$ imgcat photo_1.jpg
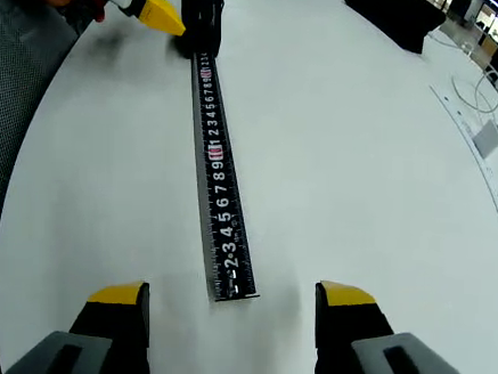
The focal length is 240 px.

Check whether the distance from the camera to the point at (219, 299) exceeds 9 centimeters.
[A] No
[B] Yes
B
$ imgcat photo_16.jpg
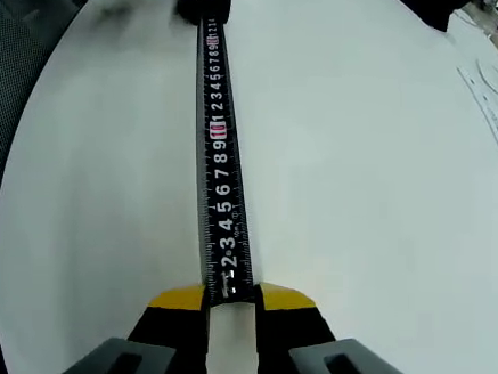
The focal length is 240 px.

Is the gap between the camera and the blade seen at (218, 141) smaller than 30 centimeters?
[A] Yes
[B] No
A
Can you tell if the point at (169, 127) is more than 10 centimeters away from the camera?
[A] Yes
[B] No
A
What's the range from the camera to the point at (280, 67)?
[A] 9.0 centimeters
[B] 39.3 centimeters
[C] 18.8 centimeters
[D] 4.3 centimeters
C
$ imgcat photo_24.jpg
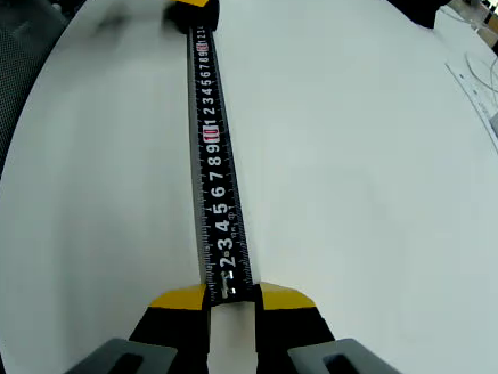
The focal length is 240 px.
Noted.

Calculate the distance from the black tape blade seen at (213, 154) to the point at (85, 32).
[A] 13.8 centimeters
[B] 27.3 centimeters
B
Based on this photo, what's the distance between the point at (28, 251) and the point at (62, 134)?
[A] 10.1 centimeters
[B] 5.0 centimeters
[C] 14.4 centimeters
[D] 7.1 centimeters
A
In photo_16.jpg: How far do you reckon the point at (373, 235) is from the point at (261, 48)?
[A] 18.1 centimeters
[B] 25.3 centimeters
A
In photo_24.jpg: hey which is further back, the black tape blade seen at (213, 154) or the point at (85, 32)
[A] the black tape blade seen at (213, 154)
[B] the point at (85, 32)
B
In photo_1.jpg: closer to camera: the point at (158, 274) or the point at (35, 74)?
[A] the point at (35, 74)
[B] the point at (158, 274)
B
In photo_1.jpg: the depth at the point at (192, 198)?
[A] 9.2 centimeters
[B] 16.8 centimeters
B
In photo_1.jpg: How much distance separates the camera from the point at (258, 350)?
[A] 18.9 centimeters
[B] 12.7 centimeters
B
